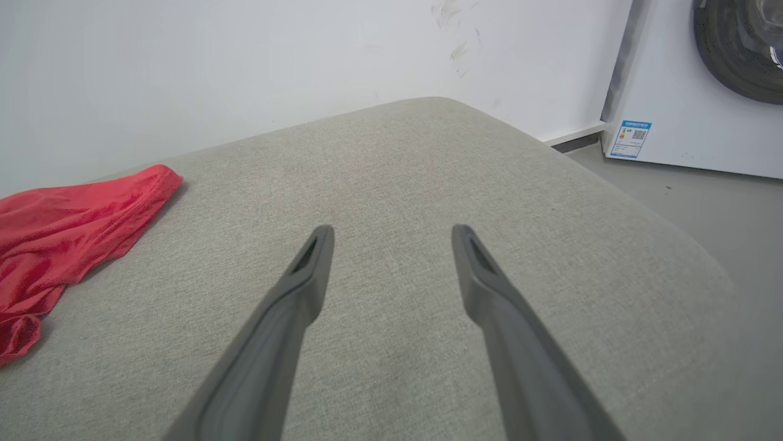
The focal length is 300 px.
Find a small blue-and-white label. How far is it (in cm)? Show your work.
Location: (632, 135)
Opposite edges: (623, 157), (637, 122)
Size in the image = √((637 − 623)² + (157 − 122)²) = 38 px
Physical size ≈ 9.6 cm
Depth = focal length × physical size / size in the image = 300 × 9.6 / 38 = 75.8 cm
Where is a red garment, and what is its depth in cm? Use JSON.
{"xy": [88, 233], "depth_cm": 24.8}
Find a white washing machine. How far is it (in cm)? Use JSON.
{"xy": [694, 100], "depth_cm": 68.3}
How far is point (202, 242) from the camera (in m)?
0.259
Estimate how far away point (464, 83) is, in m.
0.708
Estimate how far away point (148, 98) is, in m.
0.537
